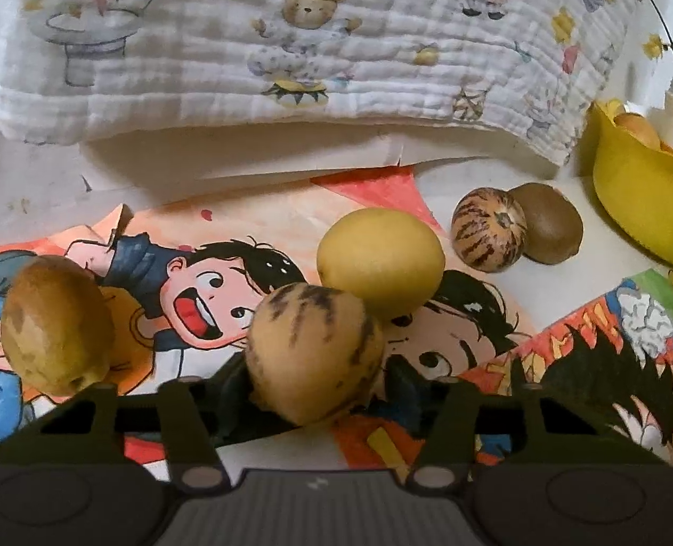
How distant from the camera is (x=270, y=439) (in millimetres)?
140

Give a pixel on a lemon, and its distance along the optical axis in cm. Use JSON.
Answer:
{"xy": [380, 260], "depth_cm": 17.2}

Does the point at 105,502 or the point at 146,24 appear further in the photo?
the point at 146,24

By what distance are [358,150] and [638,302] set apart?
0.771 ft

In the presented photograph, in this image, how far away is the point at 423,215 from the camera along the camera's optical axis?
272 millimetres

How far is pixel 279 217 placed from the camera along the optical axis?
0.242 metres

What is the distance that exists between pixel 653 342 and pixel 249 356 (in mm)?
262

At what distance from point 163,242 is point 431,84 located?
0.185m

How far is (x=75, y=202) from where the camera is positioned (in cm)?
19.4

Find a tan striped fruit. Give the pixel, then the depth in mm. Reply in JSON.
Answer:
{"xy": [314, 350], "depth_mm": 124}

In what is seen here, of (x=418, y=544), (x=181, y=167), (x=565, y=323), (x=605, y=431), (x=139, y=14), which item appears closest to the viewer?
(x=418, y=544)

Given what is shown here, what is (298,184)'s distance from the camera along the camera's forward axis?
255mm

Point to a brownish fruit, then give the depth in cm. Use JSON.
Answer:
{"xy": [56, 323], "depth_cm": 11.8}

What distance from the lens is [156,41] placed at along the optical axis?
11.7 centimetres

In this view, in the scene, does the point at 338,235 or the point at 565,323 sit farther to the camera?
the point at 565,323

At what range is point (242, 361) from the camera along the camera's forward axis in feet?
0.437

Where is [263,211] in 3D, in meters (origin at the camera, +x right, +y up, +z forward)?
(-0.045, 0.038, 0.241)

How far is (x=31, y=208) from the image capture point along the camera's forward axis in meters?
0.181

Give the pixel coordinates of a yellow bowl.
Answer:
(660, 212)

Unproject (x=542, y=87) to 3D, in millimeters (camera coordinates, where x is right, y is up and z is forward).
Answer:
(157, 138, 243)

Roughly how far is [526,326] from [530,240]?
0.065 m
